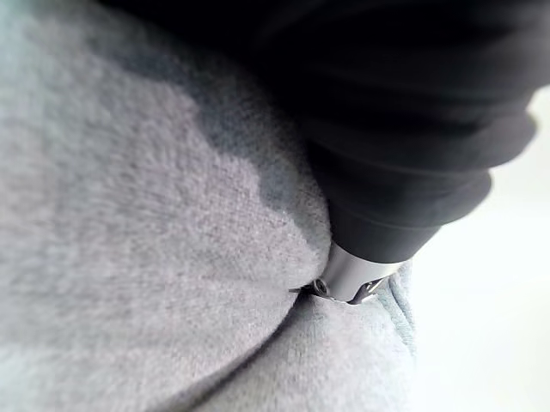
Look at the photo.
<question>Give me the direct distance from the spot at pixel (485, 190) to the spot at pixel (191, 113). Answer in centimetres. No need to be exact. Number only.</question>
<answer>7</answer>
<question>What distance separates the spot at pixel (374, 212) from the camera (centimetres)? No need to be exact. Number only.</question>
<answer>6</answer>
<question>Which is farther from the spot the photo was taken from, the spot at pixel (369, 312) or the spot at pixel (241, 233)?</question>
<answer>spot at pixel (369, 312)</answer>
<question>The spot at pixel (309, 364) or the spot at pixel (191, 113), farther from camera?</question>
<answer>spot at pixel (309, 364)</answer>
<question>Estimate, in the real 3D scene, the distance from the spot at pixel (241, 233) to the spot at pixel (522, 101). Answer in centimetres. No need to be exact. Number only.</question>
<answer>6</answer>
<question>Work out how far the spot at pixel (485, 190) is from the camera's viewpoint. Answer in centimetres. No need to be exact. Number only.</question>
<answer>6</answer>
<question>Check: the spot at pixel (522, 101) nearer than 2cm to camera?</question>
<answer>No</answer>
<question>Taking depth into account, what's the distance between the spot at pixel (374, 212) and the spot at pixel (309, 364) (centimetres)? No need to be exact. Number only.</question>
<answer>5</answer>
